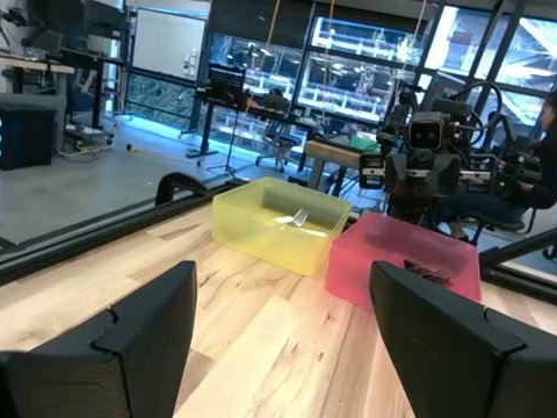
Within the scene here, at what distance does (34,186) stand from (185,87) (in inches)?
98.59

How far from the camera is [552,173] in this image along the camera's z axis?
1.991 m

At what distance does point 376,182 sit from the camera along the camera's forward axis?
0.602m

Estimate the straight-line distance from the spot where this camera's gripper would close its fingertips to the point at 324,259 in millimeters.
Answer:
477

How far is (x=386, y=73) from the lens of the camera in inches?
167.68

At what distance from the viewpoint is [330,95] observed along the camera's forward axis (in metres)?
4.381

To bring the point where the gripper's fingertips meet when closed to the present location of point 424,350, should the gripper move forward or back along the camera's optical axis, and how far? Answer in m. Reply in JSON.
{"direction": "back", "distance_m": 0.028}

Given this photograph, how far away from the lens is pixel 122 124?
15.886 feet

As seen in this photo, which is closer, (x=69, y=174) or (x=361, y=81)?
(x=69, y=174)

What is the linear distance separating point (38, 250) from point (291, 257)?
0.322m

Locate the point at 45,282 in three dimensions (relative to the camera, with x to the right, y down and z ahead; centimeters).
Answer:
(-24.4, 7.7, 37.4)

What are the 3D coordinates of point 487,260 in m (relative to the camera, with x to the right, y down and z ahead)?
(0.381, 0.095, 0.714)

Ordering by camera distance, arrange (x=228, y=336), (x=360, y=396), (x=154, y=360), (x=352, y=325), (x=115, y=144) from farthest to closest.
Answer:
(x=115, y=144) → (x=352, y=325) → (x=228, y=336) → (x=360, y=396) → (x=154, y=360)

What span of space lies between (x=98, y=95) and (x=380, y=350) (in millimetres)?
4328

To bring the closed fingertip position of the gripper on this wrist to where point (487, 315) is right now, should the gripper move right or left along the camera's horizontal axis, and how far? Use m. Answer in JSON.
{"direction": "right", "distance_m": 0.038}

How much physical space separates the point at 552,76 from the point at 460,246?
4.581 m

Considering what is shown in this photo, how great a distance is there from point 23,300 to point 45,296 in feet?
0.063

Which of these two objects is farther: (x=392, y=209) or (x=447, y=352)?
(x=392, y=209)

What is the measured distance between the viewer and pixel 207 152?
451.5cm

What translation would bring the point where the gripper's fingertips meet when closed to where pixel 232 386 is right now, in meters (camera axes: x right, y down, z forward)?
(-0.041, 0.130, 0.205)

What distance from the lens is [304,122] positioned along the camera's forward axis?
14.412 feet

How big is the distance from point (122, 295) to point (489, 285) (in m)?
0.617

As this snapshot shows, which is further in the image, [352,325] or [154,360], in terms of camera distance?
[352,325]

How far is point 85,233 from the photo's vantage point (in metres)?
0.467

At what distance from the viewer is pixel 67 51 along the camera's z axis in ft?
11.185

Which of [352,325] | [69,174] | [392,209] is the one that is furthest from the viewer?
[69,174]

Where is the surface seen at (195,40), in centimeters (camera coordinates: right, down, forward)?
(-100.2, -202.7, 445.4)
